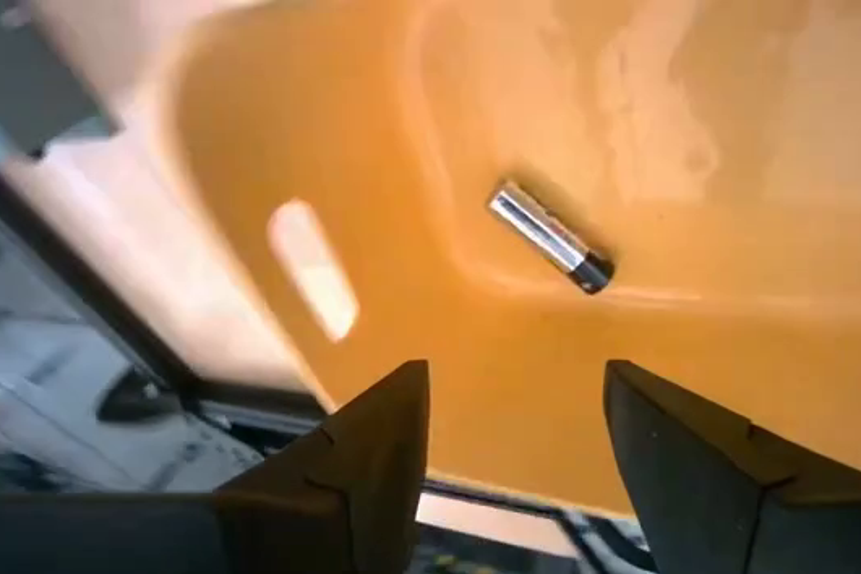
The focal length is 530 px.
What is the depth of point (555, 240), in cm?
17.3
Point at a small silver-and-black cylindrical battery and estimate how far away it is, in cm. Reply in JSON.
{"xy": [516, 208], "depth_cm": 17.2}
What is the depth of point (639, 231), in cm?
17.3
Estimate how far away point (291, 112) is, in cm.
12.3
